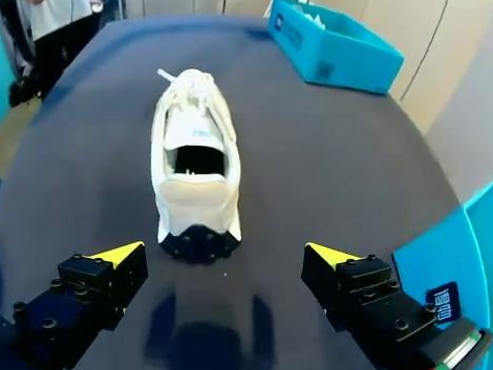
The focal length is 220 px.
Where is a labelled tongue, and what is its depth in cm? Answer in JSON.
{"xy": [188, 129], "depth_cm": 22.6}
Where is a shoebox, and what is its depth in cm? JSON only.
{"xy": [335, 52], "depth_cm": 40.7}
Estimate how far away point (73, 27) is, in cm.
85.5
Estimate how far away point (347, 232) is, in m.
0.261
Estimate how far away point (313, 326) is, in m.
0.186
